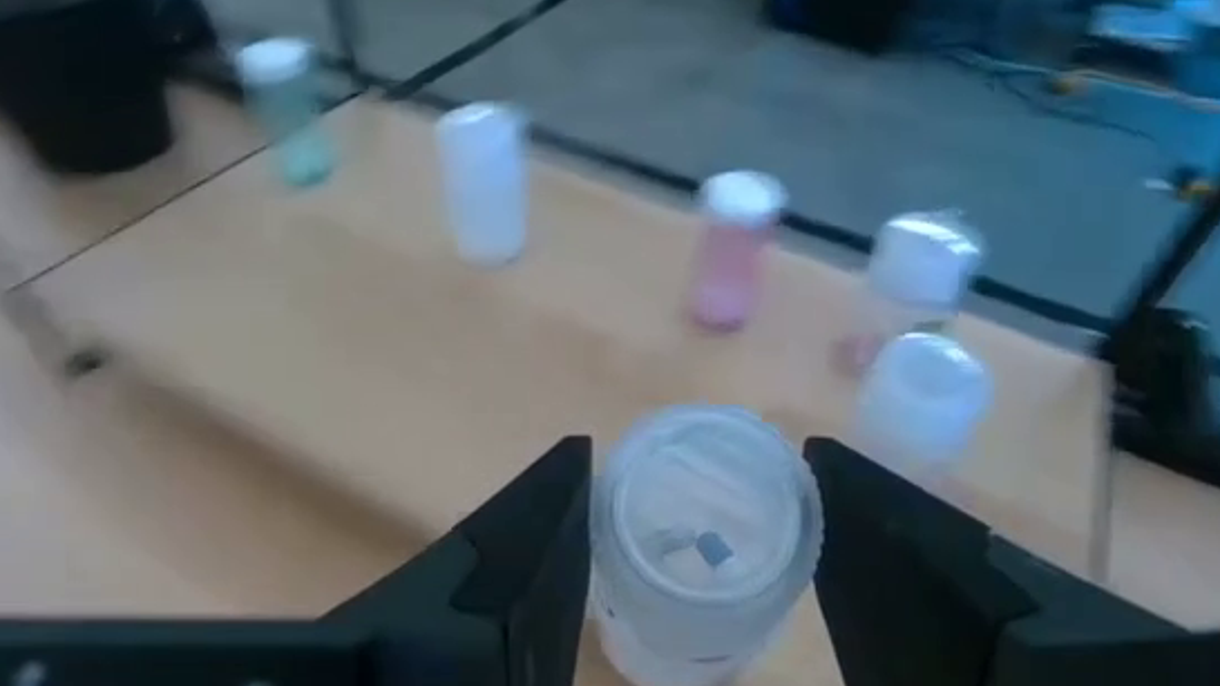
**To decrease the gap between the white bottle at (x=481, y=128) and the pink bottle at (x=742, y=195) by moving only the white bottle at (x=481, y=128), do I sweep it left or right in the image?**
Right

**After the wrist spins the camera half a turn around its viewing axis, where would the pink bottle at (x=742, y=195) be relative to the white bottle at (x=481, y=128): right or left?**
Left

